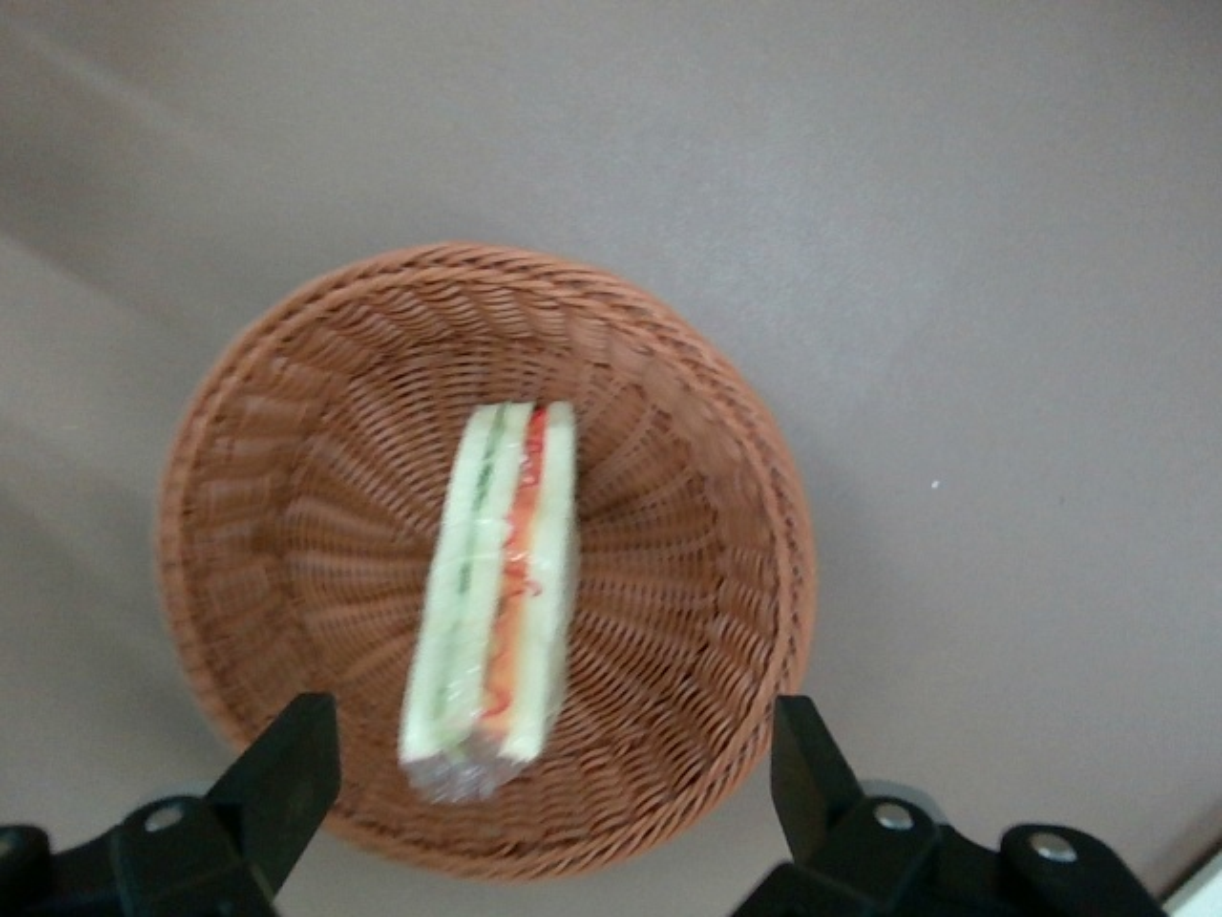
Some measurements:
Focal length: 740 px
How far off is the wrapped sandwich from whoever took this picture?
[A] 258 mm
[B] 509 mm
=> [A]
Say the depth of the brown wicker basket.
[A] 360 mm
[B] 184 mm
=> [A]
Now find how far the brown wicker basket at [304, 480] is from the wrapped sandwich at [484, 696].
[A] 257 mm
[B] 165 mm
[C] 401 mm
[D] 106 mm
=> [B]
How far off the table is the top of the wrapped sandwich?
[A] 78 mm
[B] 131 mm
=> [B]
